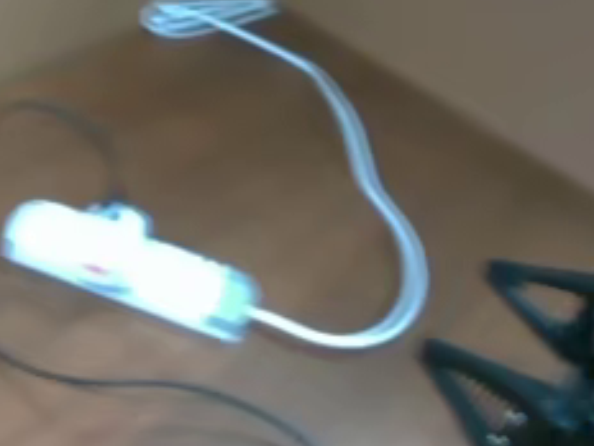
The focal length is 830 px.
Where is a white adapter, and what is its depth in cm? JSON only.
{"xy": [98, 252], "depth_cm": 64.9}
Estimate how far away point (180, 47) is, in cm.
102.0
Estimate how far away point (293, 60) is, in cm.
105.5
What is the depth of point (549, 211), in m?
0.922
